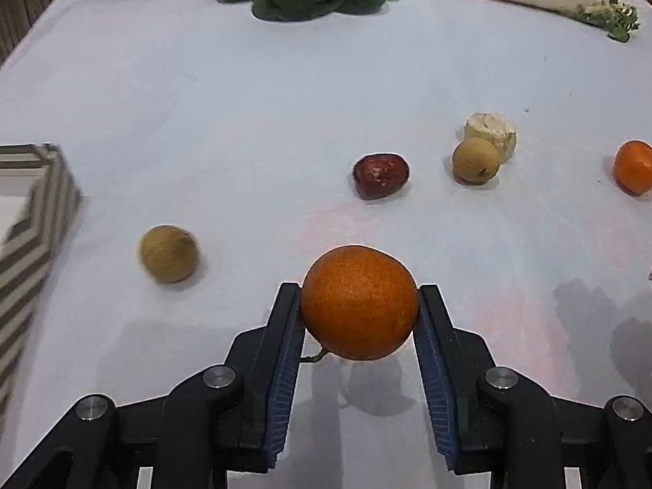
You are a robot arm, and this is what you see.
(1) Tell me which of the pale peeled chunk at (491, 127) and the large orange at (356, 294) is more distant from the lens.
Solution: the pale peeled chunk
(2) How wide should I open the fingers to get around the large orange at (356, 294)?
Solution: 3 cm
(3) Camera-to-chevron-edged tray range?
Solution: 12 cm
